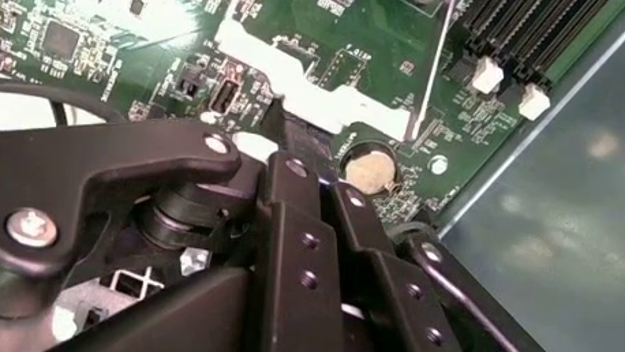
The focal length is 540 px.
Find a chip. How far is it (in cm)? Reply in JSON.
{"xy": [59, 40], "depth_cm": 18.7}
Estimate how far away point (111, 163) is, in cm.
9.2
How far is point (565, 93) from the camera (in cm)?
18.9
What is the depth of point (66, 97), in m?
0.189
